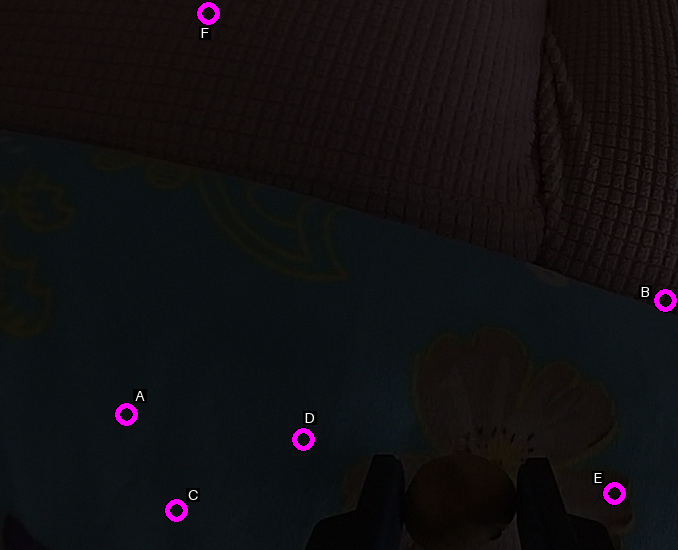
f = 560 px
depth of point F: 0.206 meters
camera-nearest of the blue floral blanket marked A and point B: the blue floral blanket marked A
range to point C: 0.123 meters
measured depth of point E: 0.139 meters
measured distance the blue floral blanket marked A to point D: 0.046 meters
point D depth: 0.135 meters
